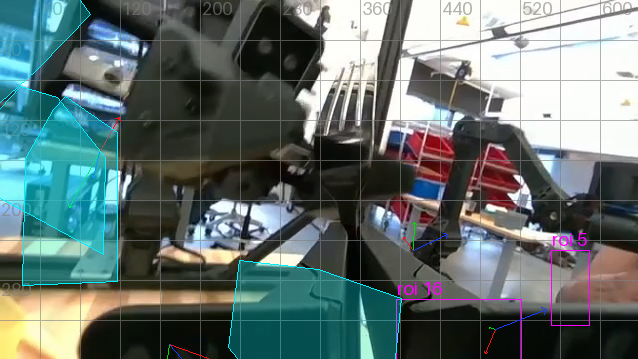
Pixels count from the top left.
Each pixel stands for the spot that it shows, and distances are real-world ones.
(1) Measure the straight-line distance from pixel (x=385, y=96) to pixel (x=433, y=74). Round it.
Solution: approximately 5.1 m
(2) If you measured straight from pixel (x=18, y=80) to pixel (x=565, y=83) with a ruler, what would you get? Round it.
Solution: approximately 6.5 m
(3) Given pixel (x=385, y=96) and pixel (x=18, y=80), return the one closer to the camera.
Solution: pixel (x=385, y=96)
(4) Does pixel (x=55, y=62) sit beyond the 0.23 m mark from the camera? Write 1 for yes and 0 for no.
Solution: 0
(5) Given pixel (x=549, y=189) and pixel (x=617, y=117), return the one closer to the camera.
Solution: pixel (x=549, y=189)
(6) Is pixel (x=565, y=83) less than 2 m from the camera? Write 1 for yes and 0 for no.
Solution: 0
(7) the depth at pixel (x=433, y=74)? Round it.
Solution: approximately 5.2 m
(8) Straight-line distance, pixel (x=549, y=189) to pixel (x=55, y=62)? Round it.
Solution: approximately 0.7 m
